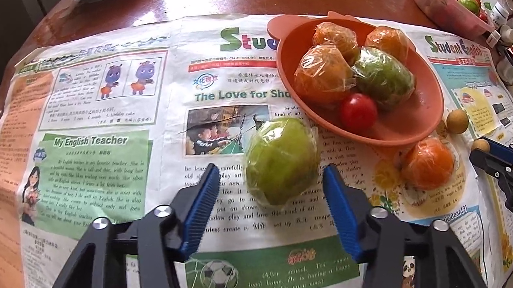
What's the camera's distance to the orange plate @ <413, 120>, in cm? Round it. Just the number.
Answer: 17
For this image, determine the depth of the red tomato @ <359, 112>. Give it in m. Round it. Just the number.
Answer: 0.14
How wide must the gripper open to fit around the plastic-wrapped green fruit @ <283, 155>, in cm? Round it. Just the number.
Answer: 4
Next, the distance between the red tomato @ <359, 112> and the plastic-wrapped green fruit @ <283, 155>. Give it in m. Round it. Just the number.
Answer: 0.07
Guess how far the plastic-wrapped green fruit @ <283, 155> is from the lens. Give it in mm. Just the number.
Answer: 106
